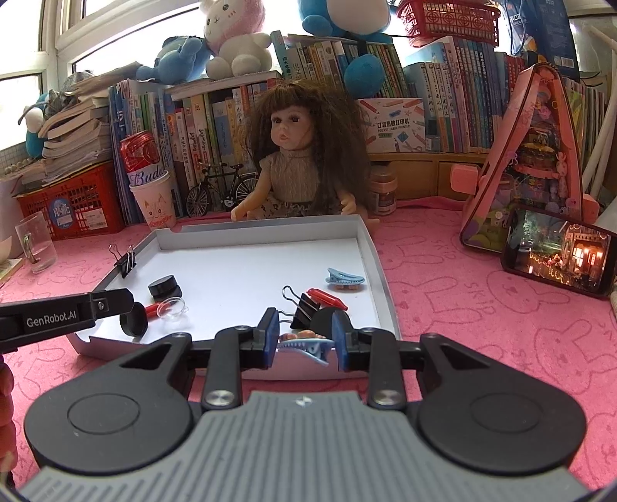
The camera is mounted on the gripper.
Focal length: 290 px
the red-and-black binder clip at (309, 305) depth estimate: 0.254 m
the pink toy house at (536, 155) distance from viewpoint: 0.249 m
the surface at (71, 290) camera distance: 0.320 m
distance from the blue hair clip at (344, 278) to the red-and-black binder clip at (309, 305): 0.053 m
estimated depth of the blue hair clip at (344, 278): 0.287 m
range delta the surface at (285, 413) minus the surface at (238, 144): -0.462 m
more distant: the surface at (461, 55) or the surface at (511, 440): The surface at (461, 55)
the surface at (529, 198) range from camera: 0.275 m
